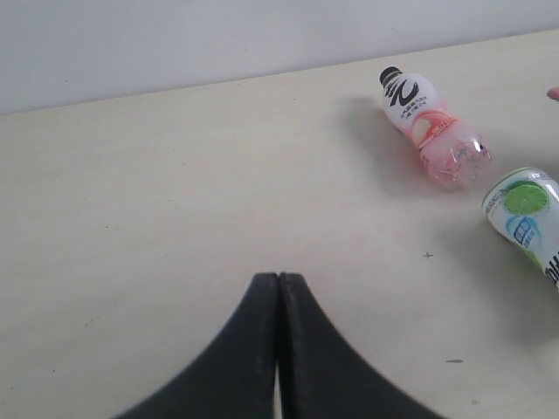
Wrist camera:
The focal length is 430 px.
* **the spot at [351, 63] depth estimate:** 70.6 centimetres
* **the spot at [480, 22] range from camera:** 74.5 centimetres
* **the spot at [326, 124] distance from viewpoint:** 58.6 centimetres
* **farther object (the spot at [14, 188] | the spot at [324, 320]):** The spot at [14, 188]
